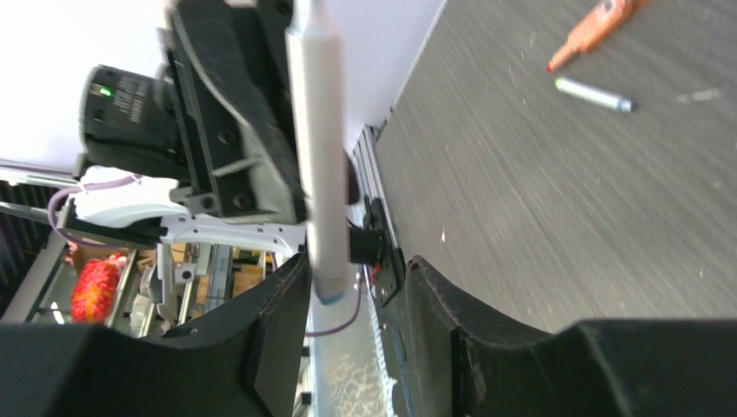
Q: From the camera's view, if the gripper moved a little leftward, would the space between it and the orange pen at (597, 26) get smaller or larger?
A: larger
Q: If this photo were printed mirror-reversed across a two-page spread, which page would the white-bodied pen at (610, 100) be on, right or left?
A: left
